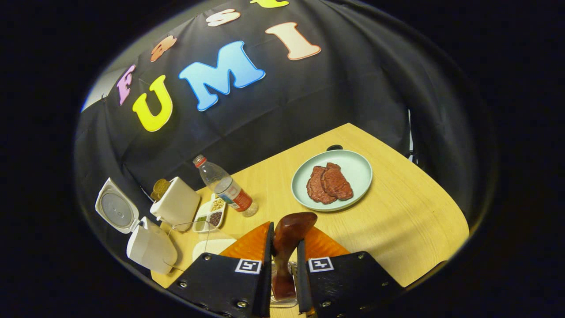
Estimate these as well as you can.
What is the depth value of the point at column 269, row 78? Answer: I'd say 486 millimeters.
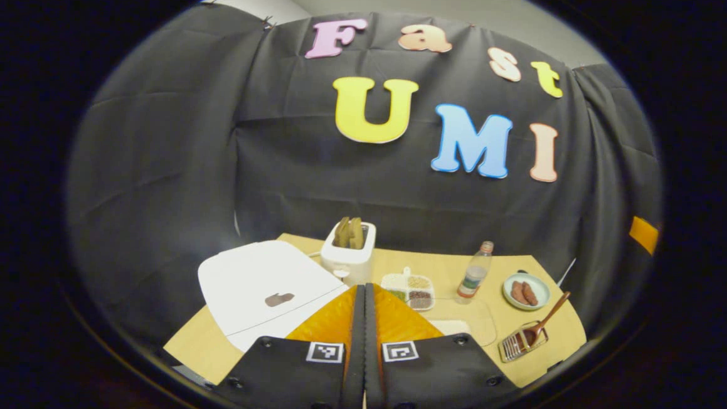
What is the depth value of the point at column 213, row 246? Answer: I'd say 752 millimeters.
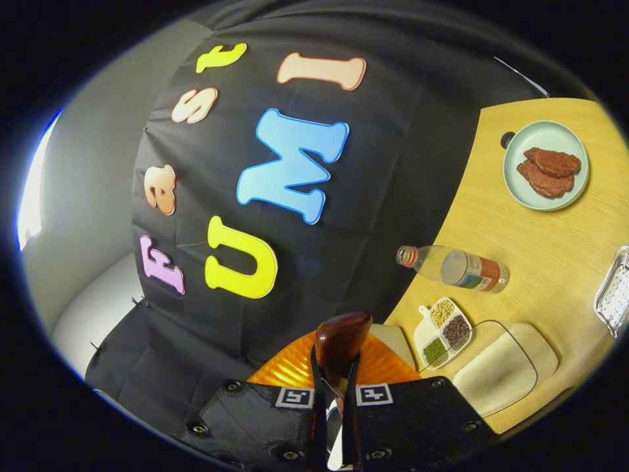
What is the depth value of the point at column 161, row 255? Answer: I'd say 800 millimeters.
